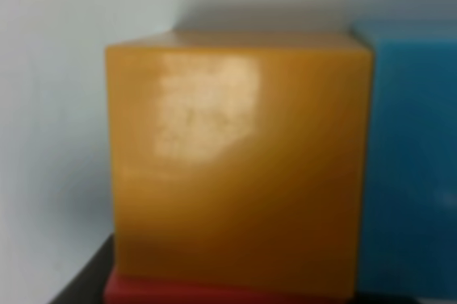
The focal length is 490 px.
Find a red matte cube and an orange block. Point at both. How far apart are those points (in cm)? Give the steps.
Red matte cube: at (136, 300), depth ~ 8.4 cm
Orange block: at (239, 128), depth ~ 7.7 cm
Offset in the image plane ~ 3.4 cm
Depth offset = 8.4 - 7.7 = 0.7 cm
Straight-line distance = sqrt(offset in the image plane**2 + depth offset**2) = sqrt(3.4**2 + 0.7**2) = 3.5 cm
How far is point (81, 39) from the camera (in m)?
0.12
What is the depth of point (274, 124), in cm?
7.6
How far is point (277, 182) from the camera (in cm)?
7.9
